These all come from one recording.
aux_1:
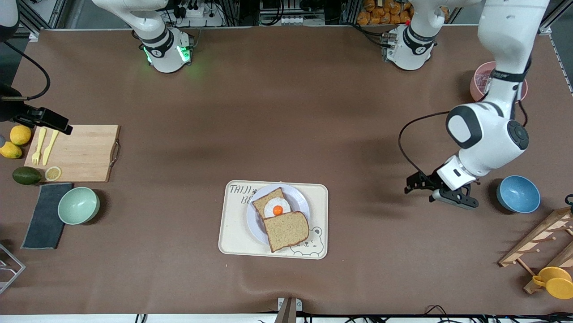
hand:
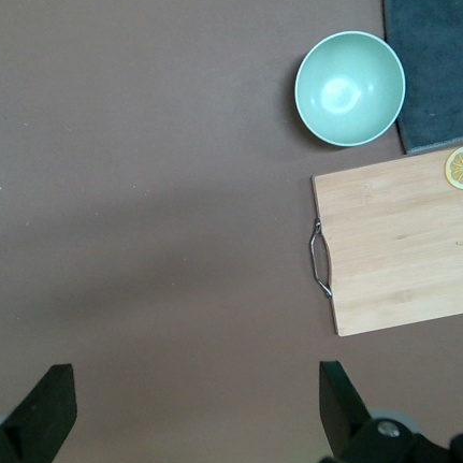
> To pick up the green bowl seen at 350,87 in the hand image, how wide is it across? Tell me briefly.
Best guess: 13.4 centimetres.
